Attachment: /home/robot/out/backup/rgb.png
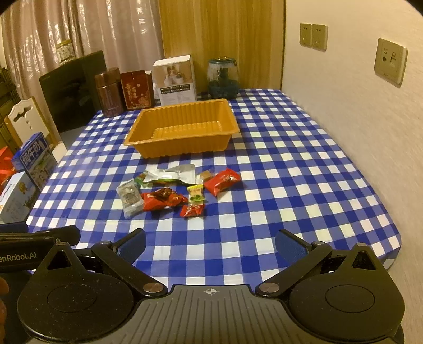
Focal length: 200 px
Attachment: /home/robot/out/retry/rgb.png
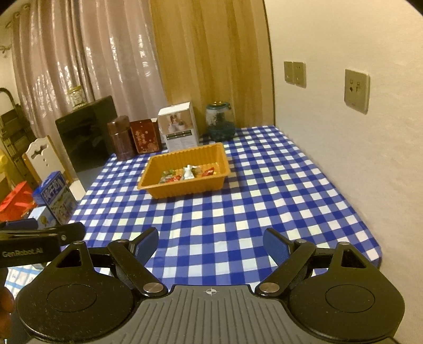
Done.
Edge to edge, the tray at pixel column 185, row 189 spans 11.0 in.
